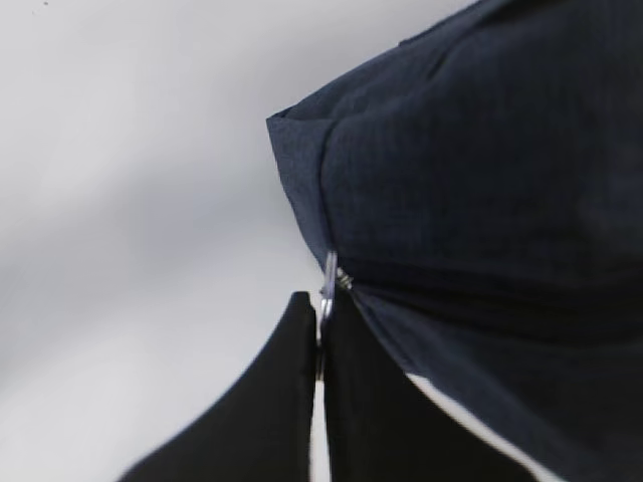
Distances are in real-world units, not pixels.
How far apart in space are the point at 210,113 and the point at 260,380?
0.676 ft

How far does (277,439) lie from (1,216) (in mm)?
232

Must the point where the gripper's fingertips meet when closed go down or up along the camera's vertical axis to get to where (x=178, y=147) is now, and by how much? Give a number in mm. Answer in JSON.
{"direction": "up", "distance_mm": 65}

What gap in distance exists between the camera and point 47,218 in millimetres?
243

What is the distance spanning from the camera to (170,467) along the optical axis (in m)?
0.06

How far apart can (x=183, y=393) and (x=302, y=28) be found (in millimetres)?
203

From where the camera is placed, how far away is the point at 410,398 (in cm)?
7.5

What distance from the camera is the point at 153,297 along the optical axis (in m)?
0.25

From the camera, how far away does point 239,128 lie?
0.867 feet

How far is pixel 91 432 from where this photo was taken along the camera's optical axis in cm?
23.7

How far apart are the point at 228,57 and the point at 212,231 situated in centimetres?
9.4

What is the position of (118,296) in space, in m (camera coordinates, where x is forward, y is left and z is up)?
(0.245, 0.102, -0.036)

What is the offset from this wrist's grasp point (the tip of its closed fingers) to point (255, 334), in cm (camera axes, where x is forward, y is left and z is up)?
(13.4, 3.4, -3.2)

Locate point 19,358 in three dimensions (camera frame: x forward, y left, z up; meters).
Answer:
(0.234, 0.143, -0.064)

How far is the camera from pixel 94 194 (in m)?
0.25

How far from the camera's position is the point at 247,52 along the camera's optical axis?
268mm

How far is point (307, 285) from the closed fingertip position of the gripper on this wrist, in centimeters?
14.2

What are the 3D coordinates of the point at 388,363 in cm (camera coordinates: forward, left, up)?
(8.6, -1.1, -2.4)

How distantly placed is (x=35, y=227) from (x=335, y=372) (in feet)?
0.69

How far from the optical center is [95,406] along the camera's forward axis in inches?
9.39

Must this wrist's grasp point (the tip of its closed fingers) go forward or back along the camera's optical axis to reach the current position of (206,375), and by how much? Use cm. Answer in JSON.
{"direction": "forward", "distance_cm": 12.8}

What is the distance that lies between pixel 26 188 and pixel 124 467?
0.469 feet
